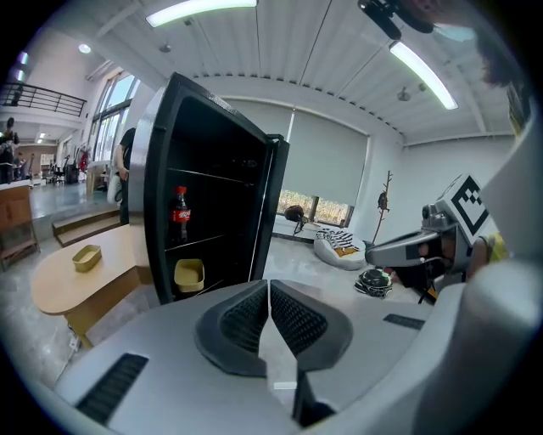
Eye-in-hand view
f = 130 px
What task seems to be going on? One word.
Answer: Grasping
I need the actual distance from the cola bottle at pixel (180, 214) to point (316, 220), not the on-screen one.
Answer: 2.84 m.
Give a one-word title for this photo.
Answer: Robotics
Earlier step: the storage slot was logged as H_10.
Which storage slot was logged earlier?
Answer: The storage slot logged earlier was H_10.
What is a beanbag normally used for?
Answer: Sitting or lounging on
Find the distance between the cola bottle at pixel (180, 214) and the camera.
Answer: 0.29 m.
Of the two, point (346, 214) and point (361, 268), which one is farther back?
Answer: Point (346, 214).
